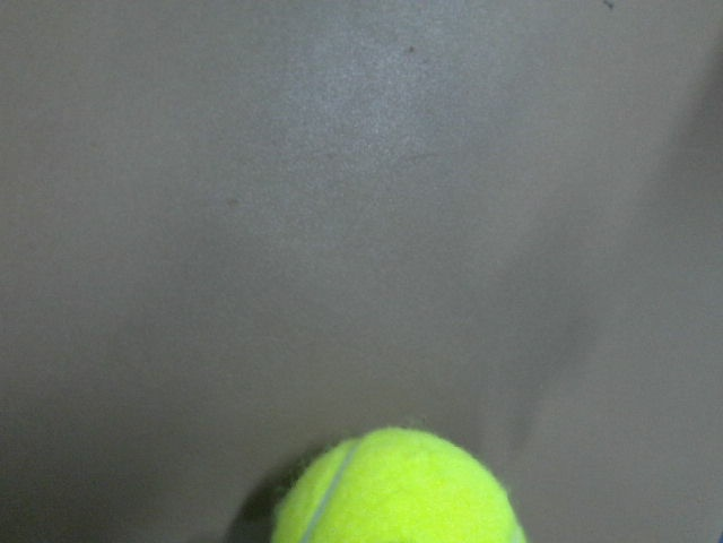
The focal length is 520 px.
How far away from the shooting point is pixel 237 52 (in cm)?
16.4

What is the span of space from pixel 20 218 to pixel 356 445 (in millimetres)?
113

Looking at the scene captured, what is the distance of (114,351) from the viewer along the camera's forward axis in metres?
0.153

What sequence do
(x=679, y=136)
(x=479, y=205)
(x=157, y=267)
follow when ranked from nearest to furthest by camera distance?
1. (x=157, y=267)
2. (x=479, y=205)
3. (x=679, y=136)

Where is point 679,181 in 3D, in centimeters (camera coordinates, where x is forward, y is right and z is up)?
(21.4, 13.0, 3.6)

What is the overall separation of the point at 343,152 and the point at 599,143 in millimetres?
103

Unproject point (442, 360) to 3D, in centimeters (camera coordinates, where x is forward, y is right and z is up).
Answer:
(18.3, 2.8, -3.2)

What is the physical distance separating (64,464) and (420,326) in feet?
0.380

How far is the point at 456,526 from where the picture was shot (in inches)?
4.76

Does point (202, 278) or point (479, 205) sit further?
point (479, 205)

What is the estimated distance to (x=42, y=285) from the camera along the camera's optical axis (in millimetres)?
148

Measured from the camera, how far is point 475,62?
187mm

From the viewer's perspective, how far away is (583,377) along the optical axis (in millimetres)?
199

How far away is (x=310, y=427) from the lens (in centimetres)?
17.0

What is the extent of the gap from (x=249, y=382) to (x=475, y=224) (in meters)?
0.095

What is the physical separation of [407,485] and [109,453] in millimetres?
89

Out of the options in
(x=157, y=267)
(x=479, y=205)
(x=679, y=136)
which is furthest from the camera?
(x=679, y=136)

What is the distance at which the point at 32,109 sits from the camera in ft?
0.484

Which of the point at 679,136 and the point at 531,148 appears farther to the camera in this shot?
the point at 679,136

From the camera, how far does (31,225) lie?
0.483 feet

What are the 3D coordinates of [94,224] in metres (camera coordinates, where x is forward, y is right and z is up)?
(0.152, -0.078, 0.013)

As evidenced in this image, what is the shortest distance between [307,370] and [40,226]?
0.089 metres
